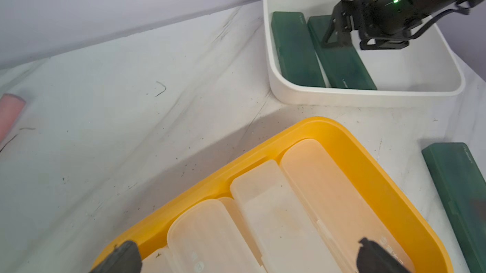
Imagine wiping the image blank with a sideways stroke beginning at the left border. Does the pink handle vanish ahead of the centre point? Return JSON.
Answer:
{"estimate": "yes"}
Sweeping your eyes across from the right edge, would the pink handle be seen before or after the midpoint? Return JSON.
Answer:
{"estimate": "after"}
